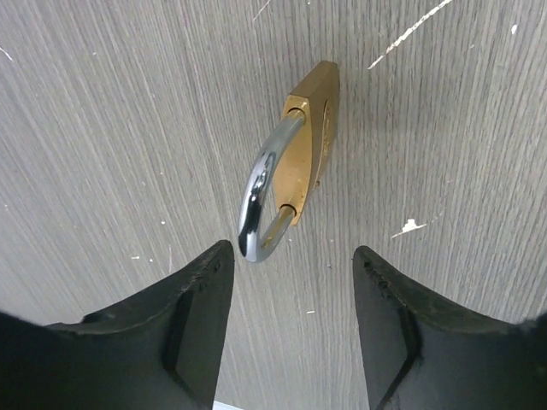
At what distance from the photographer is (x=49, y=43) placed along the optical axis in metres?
0.238

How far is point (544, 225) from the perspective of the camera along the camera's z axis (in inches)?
7.32

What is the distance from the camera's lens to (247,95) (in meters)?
0.208

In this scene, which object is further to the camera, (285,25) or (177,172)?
(177,172)

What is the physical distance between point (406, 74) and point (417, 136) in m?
0.032

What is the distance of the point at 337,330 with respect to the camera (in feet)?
0.984

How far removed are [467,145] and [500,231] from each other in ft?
0.188

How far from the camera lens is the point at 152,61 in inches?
8.56

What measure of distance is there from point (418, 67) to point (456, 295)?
15.1 cm

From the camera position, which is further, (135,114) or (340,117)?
(135,114)

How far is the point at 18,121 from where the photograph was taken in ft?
0.960

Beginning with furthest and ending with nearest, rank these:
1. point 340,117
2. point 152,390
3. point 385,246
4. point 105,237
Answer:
point 105,237
point 385,246
point 340,117
point 152,390

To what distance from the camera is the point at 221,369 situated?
16.29 inches

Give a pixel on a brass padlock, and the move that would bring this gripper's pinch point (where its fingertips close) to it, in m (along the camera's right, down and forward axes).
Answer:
(310, 154), offset (0.009, -0.040, 0.007)

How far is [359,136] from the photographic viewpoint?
196 mm

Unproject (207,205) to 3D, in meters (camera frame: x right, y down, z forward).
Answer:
(-0.047, 0.000, 0.270)

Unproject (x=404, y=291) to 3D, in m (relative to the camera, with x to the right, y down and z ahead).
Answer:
(0.033, 0.022, 0.091)

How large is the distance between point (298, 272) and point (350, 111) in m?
0.134
